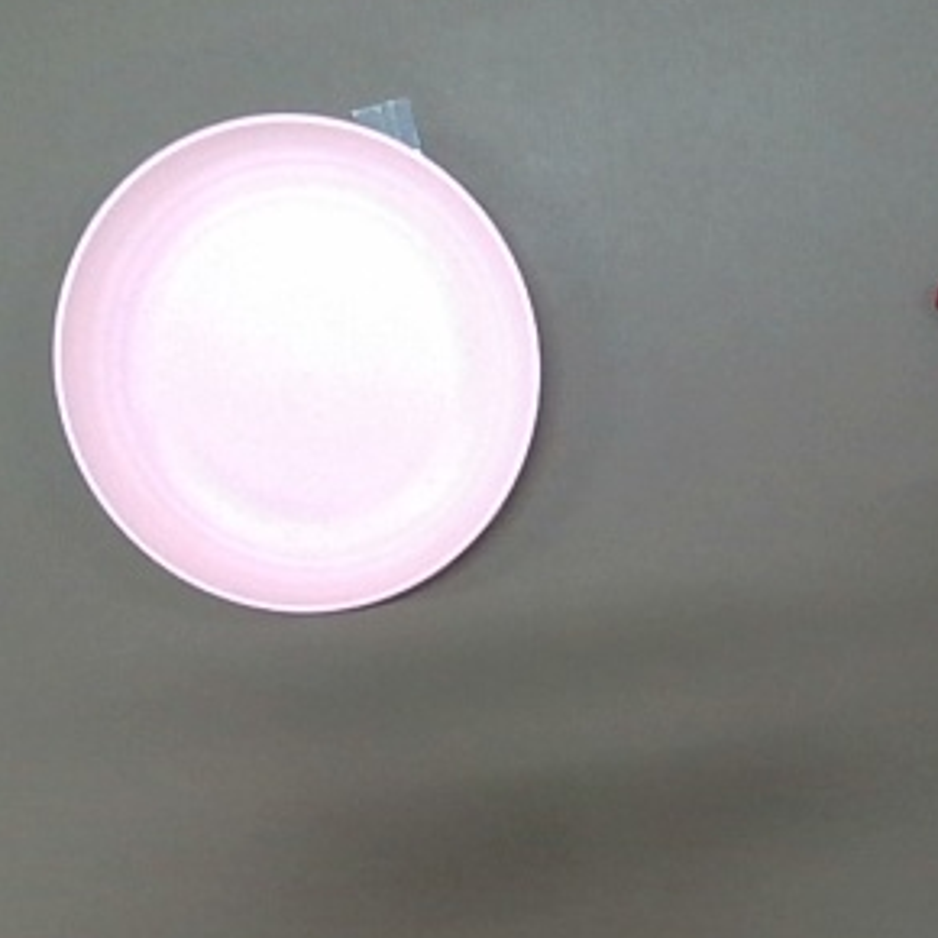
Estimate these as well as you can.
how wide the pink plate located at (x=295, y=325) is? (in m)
That'd be about 0.196 meters.
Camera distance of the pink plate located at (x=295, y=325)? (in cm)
It's 51.7 centimeters away.
